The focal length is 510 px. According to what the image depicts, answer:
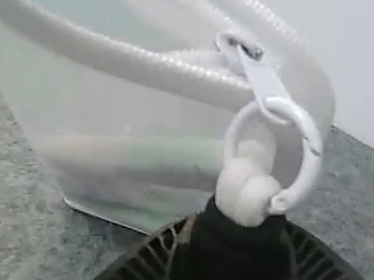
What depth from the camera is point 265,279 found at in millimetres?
121

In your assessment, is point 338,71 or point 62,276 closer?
point 62,276

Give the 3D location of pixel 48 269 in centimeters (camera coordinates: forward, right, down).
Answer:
(26.7, -6.7, 6.3)

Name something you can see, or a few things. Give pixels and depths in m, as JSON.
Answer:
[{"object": "zipper", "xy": [267, 84], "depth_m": 0.120}]

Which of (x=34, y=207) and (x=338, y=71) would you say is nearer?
(x=34, y=207)

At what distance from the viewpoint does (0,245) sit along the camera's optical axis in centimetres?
27.7

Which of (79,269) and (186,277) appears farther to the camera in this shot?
(79,269)

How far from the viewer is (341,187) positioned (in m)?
0.371

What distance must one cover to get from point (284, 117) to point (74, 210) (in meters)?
0.205

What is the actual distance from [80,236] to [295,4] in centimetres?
29.9

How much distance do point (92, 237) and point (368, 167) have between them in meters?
0.228

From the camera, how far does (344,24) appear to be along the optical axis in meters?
0.436

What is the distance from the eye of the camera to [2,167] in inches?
12.89

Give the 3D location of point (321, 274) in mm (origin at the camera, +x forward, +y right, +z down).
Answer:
(108, 29, 29)

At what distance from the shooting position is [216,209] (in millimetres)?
123

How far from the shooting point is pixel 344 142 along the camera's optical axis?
1.393 ft

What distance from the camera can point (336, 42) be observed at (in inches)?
17.64
